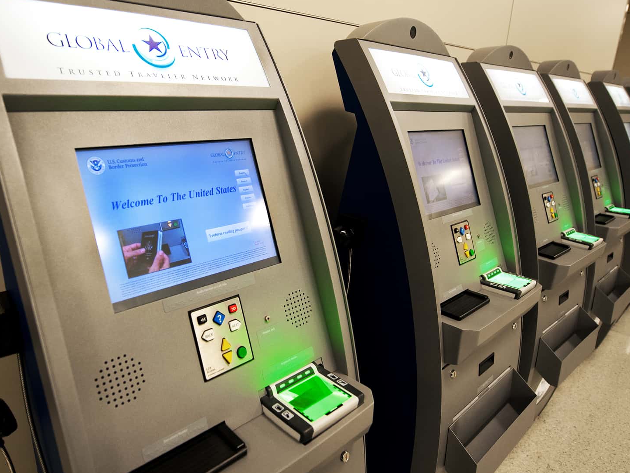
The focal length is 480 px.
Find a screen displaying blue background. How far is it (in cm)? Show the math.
Pixel: (184, 197)
Endpoints: (87, 201), (270, 222)
Size in pixels = √((270 - 87)² + (222 - 201)²) = 184 px
Physical size ≈ 31.5 cm
Depth = focal length · physical size / size in pixels = 480 · 31.5 / 184 = 82.2 cm
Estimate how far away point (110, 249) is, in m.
0.745
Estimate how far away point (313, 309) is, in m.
0.953
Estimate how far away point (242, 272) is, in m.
0.871
